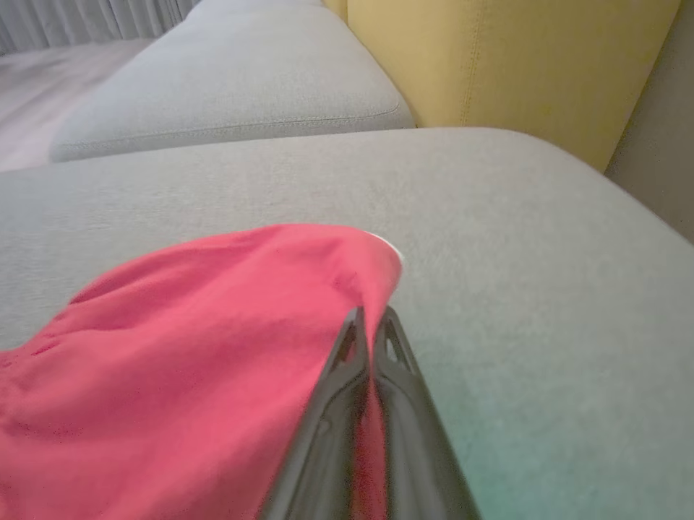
Q1. Depth estimate for the yellow backrest at (497, 57), please.
[A] 0.726 m [B] 0.471 m
A1. [B] 0.471 m

Q2. Tell which is farther away: the point at (666, 80) or the point at (528, 487).
[A] the point at (666, 80) [B] the point at (528, 487)
A2. [A] the point at (666, 80)

Q3. I'm trying to tell which is farther from the camera, the point at (517, 183) or the point at (24, 139).
[A] the point at (517, 183) [B] the point at (24, 139)
A3. [B] the point at (24, 139)

Q4. depth of the point at (480, 423)
[A] 0.141 m [B] 0.237 m
A4. [A] 0.141 m

Q5. How far does the point at (680, 170) lie from the point of view of this shot?
[A] 0.481 m [B] 0.272 m [C] 0.153 m [D] 0.850 m
A5. [A] 0.481 m

